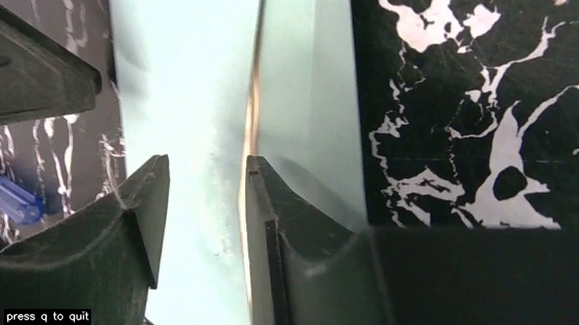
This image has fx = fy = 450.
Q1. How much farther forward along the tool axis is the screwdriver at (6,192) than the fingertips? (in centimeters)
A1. Around 10.3 cm.

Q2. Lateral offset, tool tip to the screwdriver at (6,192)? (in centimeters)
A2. 17.0 cm to the left.

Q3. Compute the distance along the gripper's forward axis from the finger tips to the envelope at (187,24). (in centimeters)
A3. Around 6.0 cm.

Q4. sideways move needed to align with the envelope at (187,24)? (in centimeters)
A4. 0.8 cm to the left.

